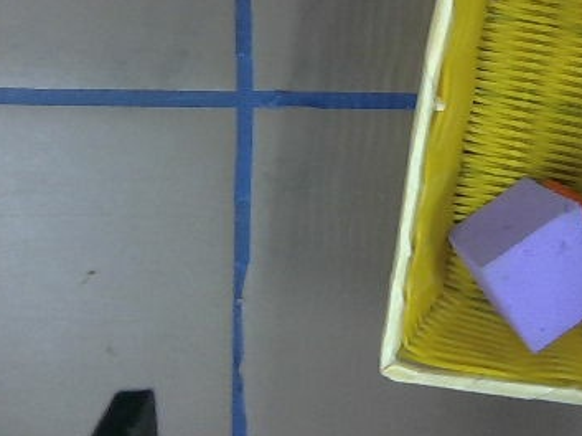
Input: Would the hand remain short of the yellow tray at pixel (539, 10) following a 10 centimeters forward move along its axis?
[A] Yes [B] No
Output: [A] Yes
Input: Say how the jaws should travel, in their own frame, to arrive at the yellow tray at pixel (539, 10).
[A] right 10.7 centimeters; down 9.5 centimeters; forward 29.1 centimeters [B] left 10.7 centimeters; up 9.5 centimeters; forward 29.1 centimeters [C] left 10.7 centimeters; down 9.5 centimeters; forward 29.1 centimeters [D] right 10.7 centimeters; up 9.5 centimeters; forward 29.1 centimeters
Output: [D] right 10.7 centimeters; up 9.5 centimeters; forward 29.1 centimeters
